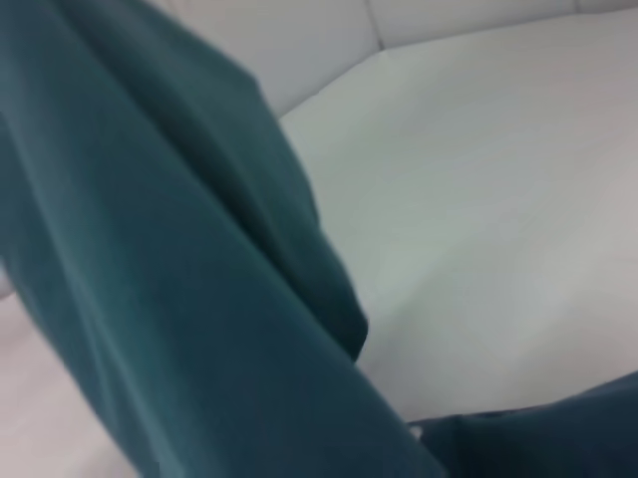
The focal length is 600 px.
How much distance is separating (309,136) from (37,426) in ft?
1.776

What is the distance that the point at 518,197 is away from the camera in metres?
0.512

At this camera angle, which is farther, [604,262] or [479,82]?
[479,82]

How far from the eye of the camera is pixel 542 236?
0.449 m

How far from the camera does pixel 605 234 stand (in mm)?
424

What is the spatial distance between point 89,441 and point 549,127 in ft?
1.636

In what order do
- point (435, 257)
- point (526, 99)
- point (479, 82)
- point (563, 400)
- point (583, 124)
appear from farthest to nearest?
point (479, 82)
point (526, 99)
point (583, 124)
point (435, 257)
point (563, 400)

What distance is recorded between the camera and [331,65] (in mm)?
1124

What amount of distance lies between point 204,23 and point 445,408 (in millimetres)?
780

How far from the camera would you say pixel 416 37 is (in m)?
1.128

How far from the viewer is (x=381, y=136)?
30.17 inches

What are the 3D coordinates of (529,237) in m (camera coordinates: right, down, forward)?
(0.153, -0.003, 0.454)

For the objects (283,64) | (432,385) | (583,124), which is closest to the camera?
(432,385)

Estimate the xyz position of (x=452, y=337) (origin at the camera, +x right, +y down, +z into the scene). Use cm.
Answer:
(8.2, 6.1, 38.8)

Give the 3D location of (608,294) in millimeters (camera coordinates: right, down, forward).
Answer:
(173, 32, 371)

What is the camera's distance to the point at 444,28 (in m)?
1.079

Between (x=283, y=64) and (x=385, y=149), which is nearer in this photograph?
(x=385, y=149)

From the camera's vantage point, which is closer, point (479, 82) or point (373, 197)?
point (373, 197)

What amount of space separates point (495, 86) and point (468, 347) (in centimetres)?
49.3

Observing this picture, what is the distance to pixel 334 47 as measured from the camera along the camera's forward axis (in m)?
1.123

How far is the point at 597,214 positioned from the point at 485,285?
10.5cm

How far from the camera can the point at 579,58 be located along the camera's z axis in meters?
0.748

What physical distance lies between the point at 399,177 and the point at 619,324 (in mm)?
324
